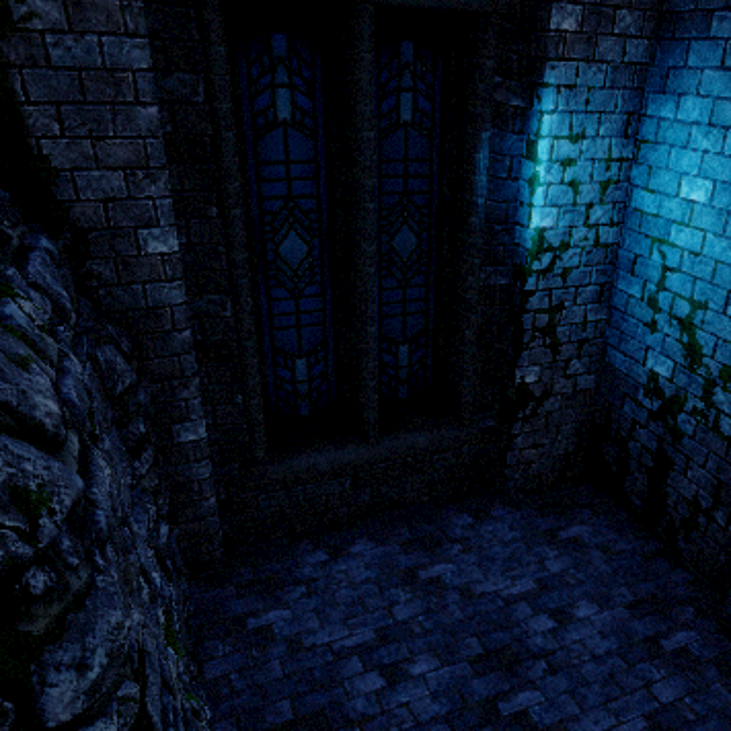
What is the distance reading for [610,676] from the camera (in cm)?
465

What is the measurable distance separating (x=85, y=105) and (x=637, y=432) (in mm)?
5205

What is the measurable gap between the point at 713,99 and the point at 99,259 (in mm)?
4602

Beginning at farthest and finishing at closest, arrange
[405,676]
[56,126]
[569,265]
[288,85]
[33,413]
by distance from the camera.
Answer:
[569,265] > [288,85] > [405,676] > [56,126] > [33,413]

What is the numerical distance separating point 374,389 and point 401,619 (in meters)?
1.98

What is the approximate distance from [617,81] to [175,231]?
3.66 m

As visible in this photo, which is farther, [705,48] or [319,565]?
[319,565]

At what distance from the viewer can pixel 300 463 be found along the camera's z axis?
19.5 feet

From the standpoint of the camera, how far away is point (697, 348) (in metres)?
5.29

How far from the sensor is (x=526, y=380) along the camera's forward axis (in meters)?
6.21

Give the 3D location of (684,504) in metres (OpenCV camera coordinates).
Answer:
(2.94, 1.28, 5.63)

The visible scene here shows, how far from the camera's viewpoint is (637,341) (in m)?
6.01

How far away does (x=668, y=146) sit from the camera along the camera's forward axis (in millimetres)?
5366

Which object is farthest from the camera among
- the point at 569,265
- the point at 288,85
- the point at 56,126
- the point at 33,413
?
the point at 569,265

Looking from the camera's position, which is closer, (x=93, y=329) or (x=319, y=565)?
(x=93, y=329)

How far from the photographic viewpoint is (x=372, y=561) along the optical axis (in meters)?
5.97

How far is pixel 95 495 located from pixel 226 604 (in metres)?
3.43

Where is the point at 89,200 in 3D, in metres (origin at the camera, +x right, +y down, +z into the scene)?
(-1.71, -1.02, 4.51)

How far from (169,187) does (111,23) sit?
0.95 meters

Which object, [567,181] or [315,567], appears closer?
[567,181]

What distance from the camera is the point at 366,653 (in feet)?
16.4

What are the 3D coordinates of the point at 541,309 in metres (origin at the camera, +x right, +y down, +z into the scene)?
(1.64, -0.50, 5.94)

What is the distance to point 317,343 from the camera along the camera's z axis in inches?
240
